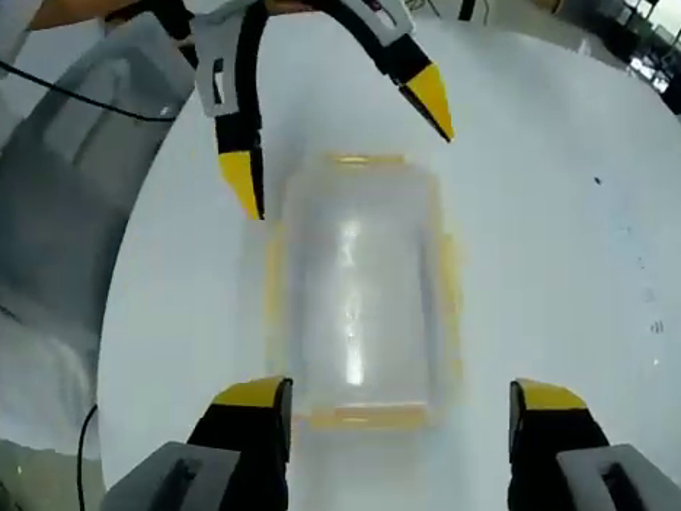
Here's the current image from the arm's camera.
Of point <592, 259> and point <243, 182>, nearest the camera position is point <243, 182>.
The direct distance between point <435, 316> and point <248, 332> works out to 15.2 cm.
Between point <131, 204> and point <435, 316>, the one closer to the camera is point <435, 316>.
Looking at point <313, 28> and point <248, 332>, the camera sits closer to point <248, 332>.
